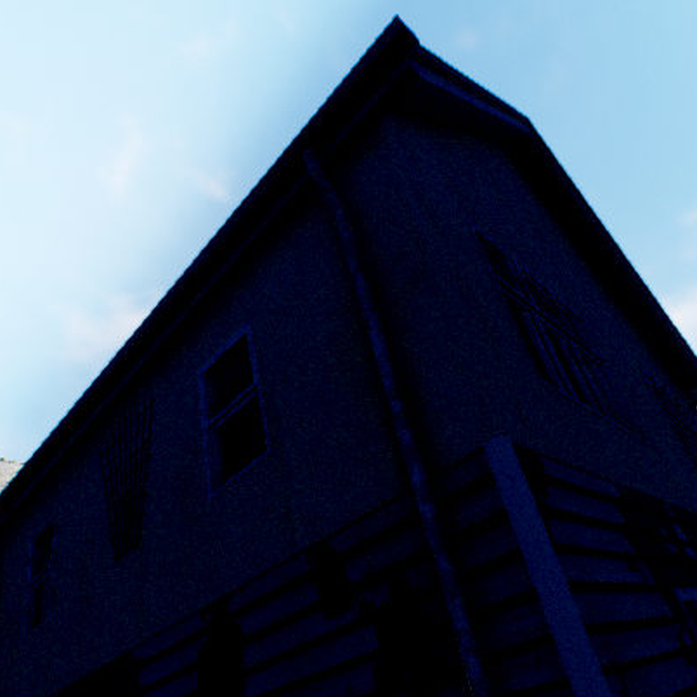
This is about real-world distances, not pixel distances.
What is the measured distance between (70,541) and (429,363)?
6.37 metres

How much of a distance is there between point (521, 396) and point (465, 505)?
109 cm

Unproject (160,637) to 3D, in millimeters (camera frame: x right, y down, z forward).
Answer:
(-1903, 2921, 5358)

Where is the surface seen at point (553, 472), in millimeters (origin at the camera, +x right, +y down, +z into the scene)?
(1424, 857, 3679)

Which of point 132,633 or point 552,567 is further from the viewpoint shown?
point 132,633

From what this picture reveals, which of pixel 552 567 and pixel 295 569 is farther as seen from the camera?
pixel 295 569

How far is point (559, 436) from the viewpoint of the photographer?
418 centimetres

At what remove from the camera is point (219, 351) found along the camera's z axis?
6161mm

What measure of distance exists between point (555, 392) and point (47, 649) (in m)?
7.36

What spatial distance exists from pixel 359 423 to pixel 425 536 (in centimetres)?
109

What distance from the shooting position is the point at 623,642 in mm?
2965

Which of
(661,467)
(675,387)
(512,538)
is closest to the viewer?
(512,538)

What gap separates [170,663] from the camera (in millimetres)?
5095

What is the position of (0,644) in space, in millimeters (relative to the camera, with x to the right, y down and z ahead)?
(-5523, 4707, 8537)

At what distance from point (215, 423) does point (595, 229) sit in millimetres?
8685

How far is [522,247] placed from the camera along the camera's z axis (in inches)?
284

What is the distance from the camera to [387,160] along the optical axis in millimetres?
5046

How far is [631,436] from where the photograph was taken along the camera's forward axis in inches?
235

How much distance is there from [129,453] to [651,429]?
676 cm

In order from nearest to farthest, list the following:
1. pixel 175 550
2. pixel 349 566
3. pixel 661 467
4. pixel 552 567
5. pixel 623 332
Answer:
pixel 552 567
pixel 349 566
pixel 175 550
pixel 661 467
pixel 623 332

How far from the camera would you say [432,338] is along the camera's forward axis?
400 cm

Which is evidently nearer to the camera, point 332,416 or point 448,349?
point 448,349

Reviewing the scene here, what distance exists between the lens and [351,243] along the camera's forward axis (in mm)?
4859
